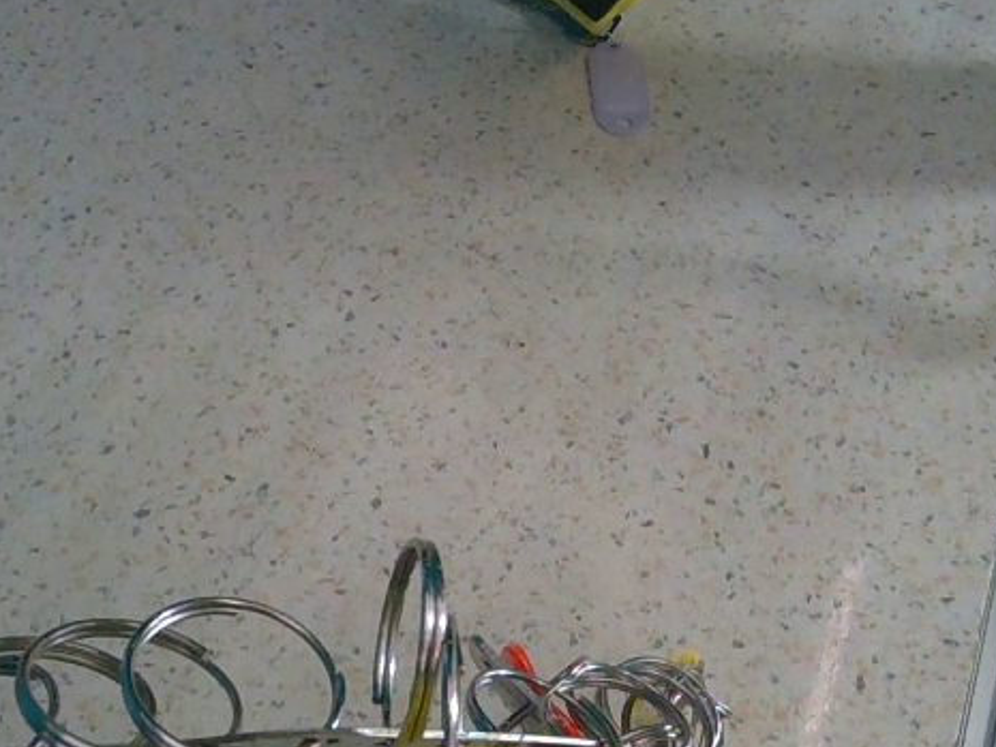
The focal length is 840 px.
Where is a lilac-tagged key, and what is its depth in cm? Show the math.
Location: (620, 90)
Edges: (592, 91), (647, 85)
Apparent span = √((647 - 592)² + (91 - 85)²) = 55 px
True span ≈ 2.3 cm
Distance from the camera = focal length × true span / apparent span = 840 × 2.3 / 55 = 35.1 cm
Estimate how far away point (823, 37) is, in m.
0.351
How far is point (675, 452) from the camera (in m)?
0.277
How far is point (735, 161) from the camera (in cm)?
32.4
